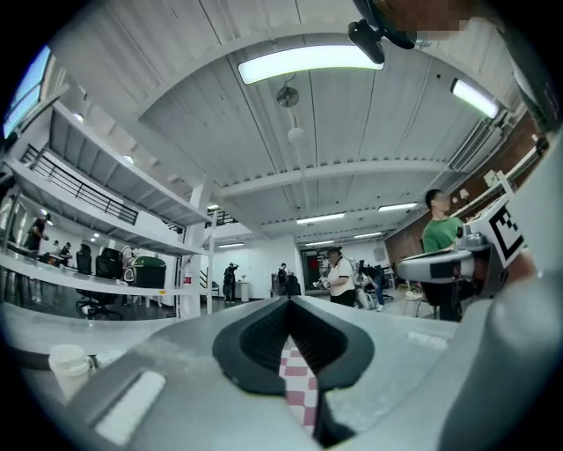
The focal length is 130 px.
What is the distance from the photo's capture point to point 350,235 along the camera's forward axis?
4942mm

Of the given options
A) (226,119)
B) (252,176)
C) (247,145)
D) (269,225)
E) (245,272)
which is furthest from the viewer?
(245,272)

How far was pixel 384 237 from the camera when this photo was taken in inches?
197.48

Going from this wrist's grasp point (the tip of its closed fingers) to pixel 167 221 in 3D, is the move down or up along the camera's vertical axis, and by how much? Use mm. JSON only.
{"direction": "up", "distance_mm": 149}

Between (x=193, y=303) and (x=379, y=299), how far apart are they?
14.145 ft

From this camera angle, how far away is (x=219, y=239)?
4.652 metres

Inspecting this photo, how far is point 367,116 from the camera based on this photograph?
1253 mm

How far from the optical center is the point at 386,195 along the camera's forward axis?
2.974 meters

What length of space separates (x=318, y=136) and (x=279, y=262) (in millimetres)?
4060

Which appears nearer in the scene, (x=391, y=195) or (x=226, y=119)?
(x=226, y=119)

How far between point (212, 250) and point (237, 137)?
4.975ft

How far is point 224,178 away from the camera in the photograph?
2.254m

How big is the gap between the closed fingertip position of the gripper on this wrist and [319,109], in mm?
1911

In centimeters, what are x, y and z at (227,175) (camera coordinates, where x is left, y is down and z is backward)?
(105.1, -96.7, -220.2)

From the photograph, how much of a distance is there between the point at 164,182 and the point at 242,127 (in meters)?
4.350

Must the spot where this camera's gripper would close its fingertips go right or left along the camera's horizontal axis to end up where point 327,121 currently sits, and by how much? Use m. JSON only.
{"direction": "right", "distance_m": 0.535}

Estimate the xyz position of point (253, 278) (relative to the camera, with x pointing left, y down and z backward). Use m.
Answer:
(1.161, 1.848, -4.653)

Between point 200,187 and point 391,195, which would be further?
point 391,195

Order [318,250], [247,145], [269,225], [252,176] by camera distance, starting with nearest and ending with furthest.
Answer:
[247,145] < [252,176] < [269,225] < [318,250]

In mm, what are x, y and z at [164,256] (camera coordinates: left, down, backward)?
(3472, 801, -2977)

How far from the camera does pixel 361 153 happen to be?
1848mm

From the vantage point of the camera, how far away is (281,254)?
478.5 centimetres

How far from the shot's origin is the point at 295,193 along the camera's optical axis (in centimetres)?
285.0

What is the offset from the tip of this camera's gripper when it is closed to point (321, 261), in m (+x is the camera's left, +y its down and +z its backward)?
(-1.503, 1.297, -5.222)

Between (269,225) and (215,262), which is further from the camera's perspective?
(215,262)

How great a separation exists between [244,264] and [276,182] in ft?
12.015

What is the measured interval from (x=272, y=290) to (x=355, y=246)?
12.537 ft
